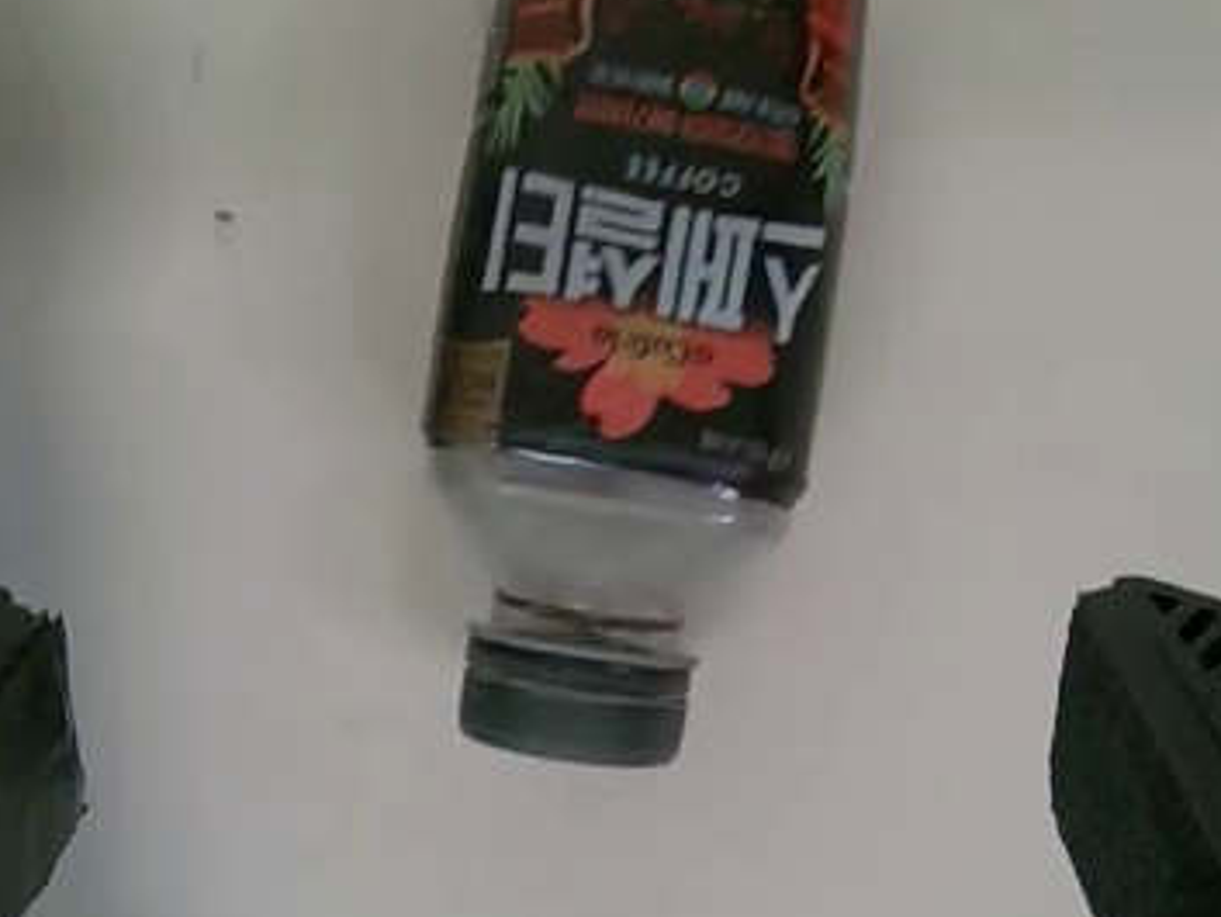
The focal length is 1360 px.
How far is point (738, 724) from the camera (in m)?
0.27
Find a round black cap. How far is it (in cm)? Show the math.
Location: (537, 700)
Edges: (465, 688), (681, 717)
Size in pixels = sqrt((681 - 465)^2 + (717 - 688)^2) = 218 px
Real size: about 3.7 cm
Depth = focal length * real size / size in pixels = 1360 * 3.7 / 218 = 23.1 cm
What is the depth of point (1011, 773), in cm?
27.8
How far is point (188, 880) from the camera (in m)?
0.27
